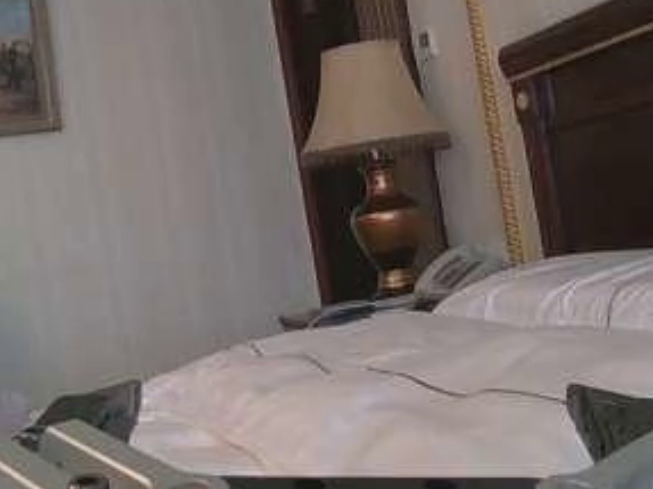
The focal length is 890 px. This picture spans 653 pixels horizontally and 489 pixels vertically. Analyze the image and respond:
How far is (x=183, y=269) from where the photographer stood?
12.050 feet

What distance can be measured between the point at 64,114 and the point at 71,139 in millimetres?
105

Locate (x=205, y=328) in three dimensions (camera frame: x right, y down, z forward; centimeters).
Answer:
(-50.0, 34.4, 369.5)

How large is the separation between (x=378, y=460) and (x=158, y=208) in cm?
303.1

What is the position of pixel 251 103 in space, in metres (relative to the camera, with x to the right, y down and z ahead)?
(-0.326, -0.610, 3.808)

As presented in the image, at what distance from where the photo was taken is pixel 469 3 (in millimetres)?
2374

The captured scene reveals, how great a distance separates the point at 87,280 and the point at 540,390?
2.995m

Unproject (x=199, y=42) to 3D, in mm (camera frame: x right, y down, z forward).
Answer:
(-543, -863, 3737)

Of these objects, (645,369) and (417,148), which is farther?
(417,148)

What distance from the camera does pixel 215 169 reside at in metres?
3.738

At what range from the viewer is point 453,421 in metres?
0.729

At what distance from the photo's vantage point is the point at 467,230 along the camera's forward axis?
2.611m

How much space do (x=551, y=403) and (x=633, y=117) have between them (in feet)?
4.125

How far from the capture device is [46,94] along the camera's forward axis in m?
3.496

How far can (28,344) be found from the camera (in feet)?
11.305

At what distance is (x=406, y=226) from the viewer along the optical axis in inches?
99.07

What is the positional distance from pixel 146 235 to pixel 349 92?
1474mm

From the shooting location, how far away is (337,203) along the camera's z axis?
3758 millimetres

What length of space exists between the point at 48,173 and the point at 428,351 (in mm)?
2712
